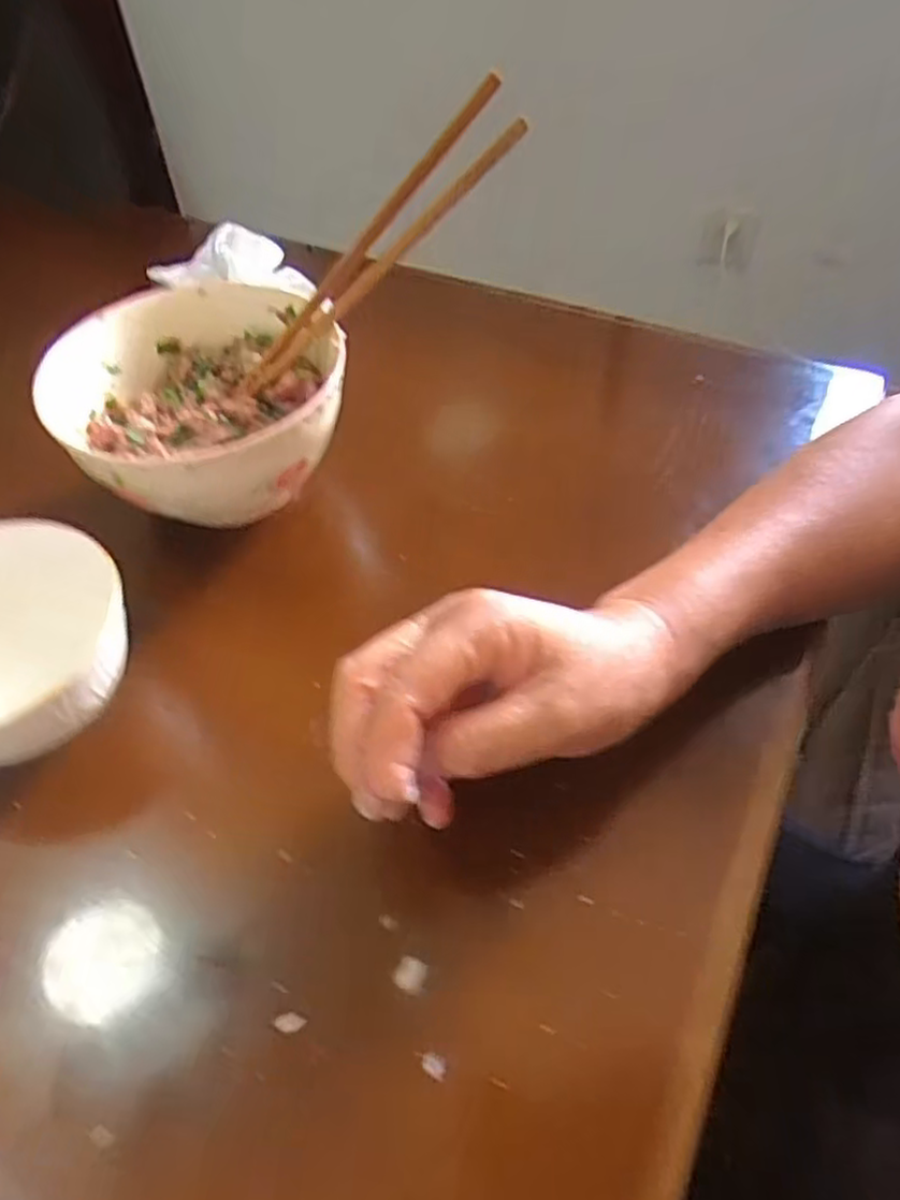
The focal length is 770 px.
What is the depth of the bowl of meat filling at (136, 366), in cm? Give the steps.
Opposite edges: (31, 400), (341, 400)
True size ≈ 16.5 cm
Apparent size = 341 − 31 = 310 px
Depth = focal length × true size / apparent size = 770 × 16.5 / 310 = 41.0 cm
